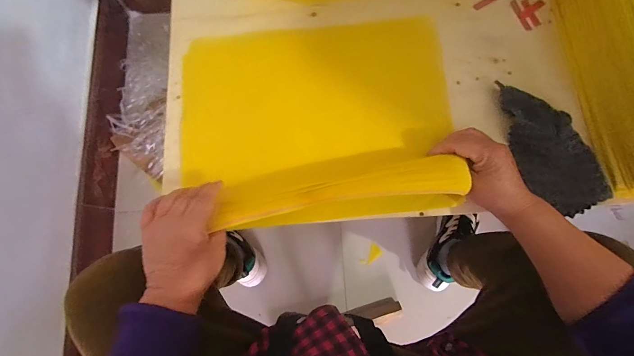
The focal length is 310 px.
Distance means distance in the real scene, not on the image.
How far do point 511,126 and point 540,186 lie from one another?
89 mm

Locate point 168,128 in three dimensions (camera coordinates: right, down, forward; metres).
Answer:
(-0.210, -0.071, 0.446)

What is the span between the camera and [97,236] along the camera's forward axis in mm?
768

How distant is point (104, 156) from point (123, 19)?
422 millimetres

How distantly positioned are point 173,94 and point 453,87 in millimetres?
401

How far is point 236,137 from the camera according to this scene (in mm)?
445

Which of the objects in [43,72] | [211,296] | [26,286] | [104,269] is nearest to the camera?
[104,269]

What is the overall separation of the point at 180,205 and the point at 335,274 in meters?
0.535

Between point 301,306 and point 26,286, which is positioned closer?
point 26,286

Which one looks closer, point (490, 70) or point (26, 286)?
point (490, 70)

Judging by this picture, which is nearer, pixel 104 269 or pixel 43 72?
pixel 104 269

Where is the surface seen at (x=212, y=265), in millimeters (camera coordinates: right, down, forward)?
(-112, 94, 334)

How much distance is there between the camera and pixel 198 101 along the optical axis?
44.7 cm

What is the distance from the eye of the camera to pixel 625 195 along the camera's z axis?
0.388 meters

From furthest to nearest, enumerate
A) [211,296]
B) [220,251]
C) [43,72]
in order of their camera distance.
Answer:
[43,72] → [211,296] → [220,251]

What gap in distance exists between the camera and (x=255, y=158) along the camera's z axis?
439 millimetres

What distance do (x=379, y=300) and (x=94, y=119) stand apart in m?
0.846

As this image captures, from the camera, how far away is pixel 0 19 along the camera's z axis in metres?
0.605

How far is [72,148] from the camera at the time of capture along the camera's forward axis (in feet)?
2.360

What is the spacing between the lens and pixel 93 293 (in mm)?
373

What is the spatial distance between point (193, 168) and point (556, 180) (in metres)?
0.475

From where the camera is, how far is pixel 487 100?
423 mm

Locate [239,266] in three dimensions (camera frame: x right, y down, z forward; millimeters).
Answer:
(-166, 192, 671)
